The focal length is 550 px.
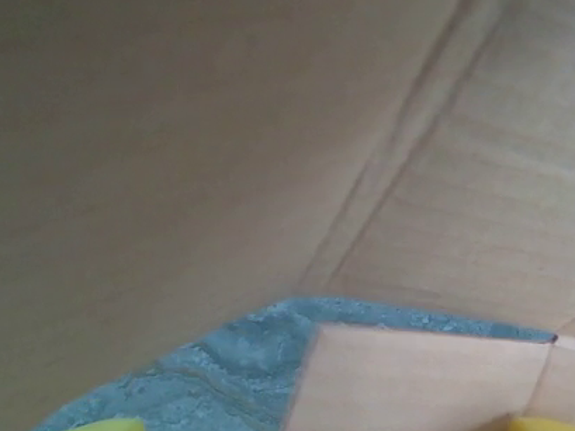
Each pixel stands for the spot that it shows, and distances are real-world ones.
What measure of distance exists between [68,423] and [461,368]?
149mm

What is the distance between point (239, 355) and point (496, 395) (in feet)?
0.39

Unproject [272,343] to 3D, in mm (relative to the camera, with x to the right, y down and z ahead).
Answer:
(-5, 45, 194)

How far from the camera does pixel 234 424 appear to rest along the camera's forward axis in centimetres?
18.1

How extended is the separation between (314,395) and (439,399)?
2.1 centimetres

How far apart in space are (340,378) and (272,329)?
0.12 m

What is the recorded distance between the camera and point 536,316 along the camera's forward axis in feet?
0.27

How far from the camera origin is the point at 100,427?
0.09m

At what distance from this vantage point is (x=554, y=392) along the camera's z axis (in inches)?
3.46

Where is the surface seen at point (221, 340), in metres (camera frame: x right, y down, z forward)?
(-0.023, 0.045, 0.196)

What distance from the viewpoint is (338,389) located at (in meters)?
0.08

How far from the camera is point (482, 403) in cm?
8.7

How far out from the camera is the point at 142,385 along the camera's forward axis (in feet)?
0.62

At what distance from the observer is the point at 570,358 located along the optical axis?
0.09 meters

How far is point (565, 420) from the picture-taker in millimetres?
89

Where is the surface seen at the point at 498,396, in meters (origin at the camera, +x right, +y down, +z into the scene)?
(0.034, 0.030, 0.087)
